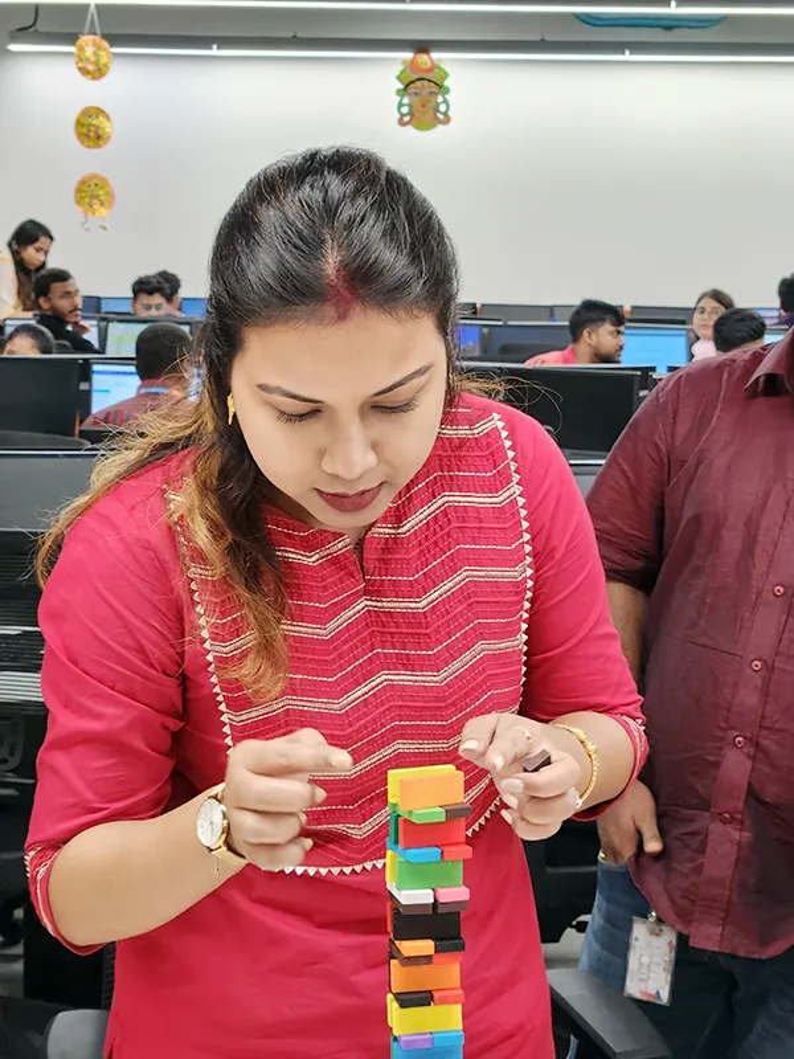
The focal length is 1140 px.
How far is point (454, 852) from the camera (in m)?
0.74
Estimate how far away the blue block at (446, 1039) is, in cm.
76.5
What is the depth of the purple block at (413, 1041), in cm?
75.7
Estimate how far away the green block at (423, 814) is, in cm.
72.3
